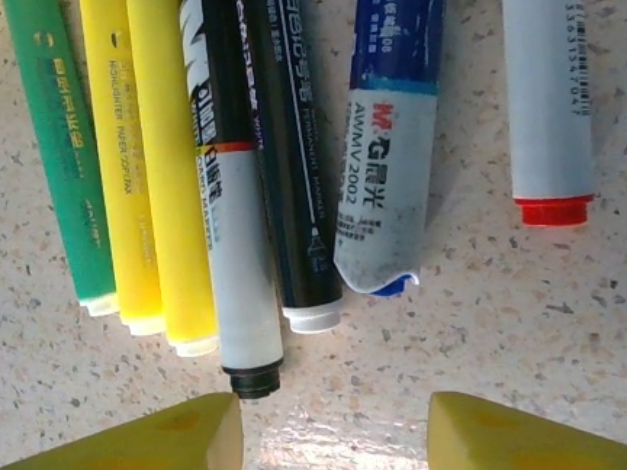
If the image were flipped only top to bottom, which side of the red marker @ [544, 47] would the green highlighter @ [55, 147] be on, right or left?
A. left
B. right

A. left

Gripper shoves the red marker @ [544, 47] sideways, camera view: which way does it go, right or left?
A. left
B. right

B. right

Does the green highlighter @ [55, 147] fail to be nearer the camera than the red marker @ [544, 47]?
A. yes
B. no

A. yes

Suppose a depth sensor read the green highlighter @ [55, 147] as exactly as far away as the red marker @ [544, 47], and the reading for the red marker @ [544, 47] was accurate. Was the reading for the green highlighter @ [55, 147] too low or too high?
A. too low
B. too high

A. too low

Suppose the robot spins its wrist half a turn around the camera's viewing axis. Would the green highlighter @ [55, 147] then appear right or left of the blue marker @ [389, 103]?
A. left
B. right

B. right

